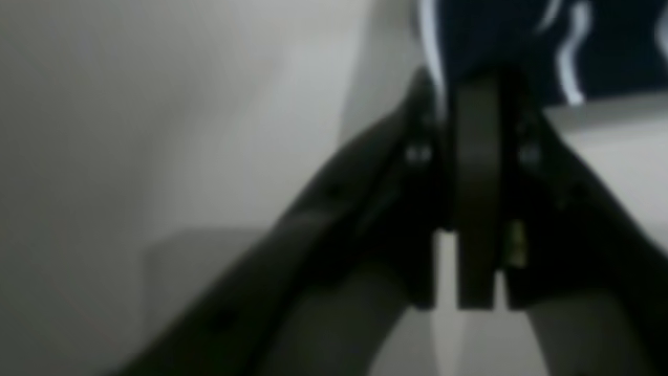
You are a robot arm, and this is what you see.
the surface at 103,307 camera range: 7.6 in
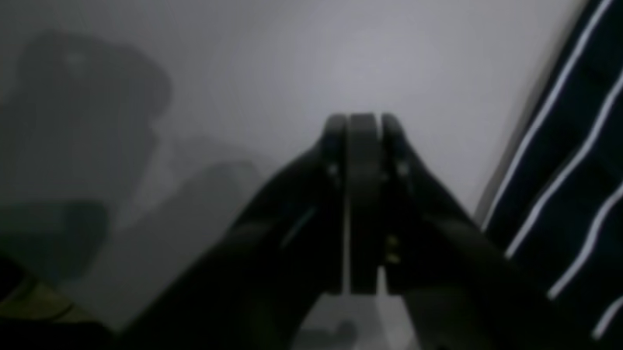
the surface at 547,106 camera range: 7.5 in
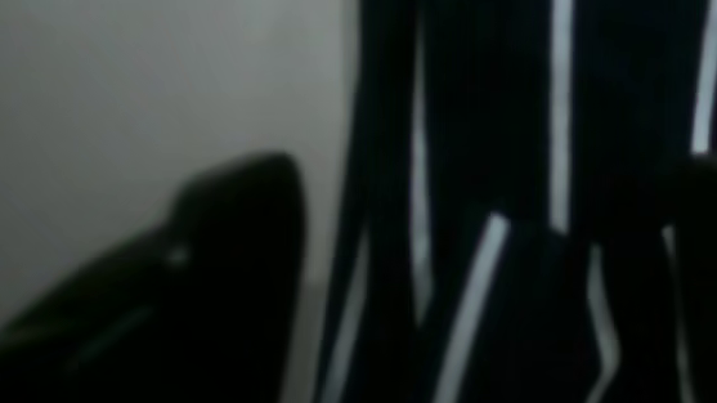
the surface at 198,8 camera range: 6.0 in
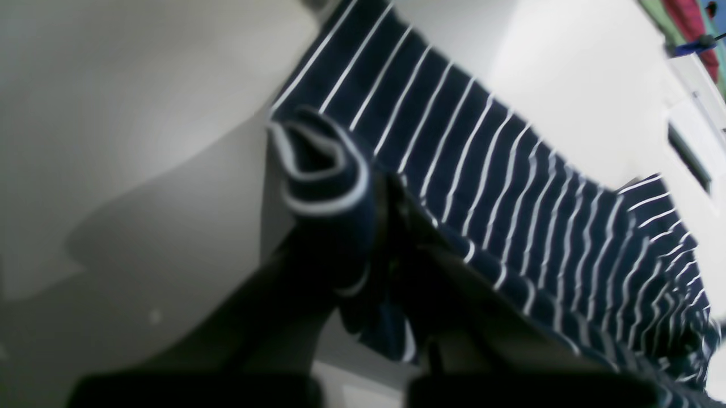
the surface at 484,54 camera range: 10.9 in
